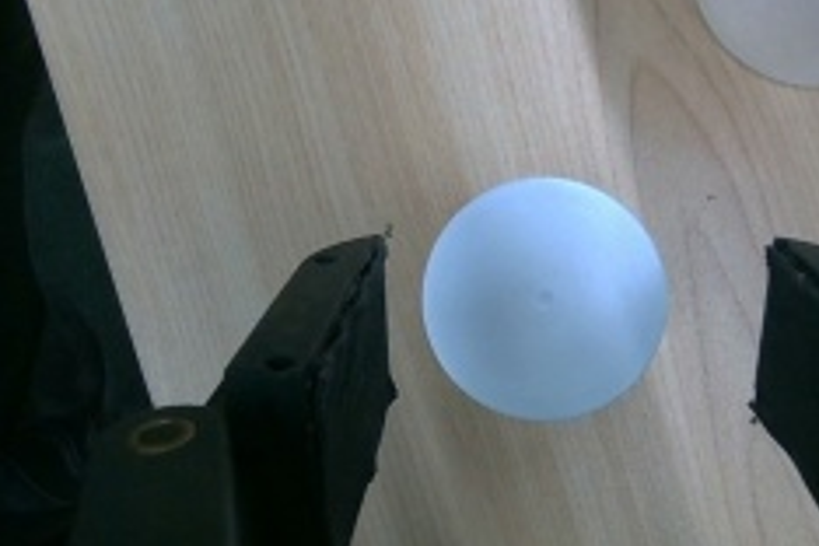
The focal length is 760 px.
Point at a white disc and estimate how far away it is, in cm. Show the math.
Pixel: (544, 278)
Opposite edges: (425, 299), (666, 299)
Size in pixels = 666 - 425 = 241 px
True size ≈ 3.9 cm
Distance = focal length × true size / size in pixels = 760 × 3.9 / 241 = 12.3 cm
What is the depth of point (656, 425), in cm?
17.6
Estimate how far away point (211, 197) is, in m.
0.178
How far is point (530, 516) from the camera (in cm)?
17.6
